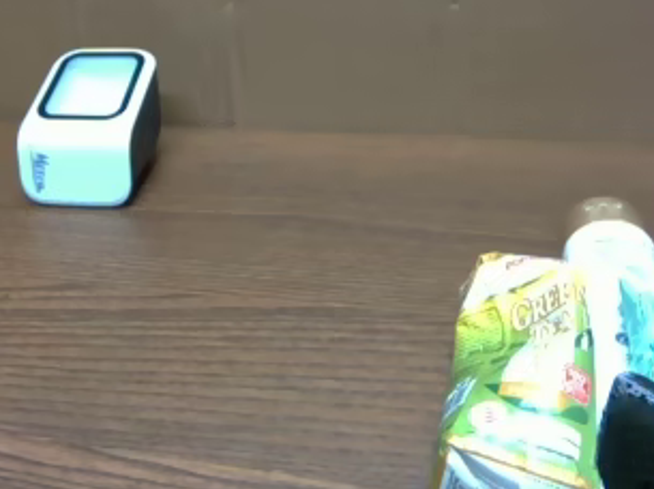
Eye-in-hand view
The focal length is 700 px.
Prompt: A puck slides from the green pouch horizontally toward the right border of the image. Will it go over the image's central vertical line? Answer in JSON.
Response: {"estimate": "no"}

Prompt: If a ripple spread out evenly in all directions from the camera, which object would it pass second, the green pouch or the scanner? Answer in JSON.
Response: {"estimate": "the scanner"}

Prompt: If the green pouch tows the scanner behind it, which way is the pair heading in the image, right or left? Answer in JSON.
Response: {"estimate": "right"}

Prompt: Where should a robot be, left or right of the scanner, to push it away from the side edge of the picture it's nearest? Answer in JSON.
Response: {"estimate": "left"}

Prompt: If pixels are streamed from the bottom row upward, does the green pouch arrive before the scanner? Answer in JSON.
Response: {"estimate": "yes"}

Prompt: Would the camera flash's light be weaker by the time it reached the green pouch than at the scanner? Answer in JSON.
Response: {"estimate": "no"}

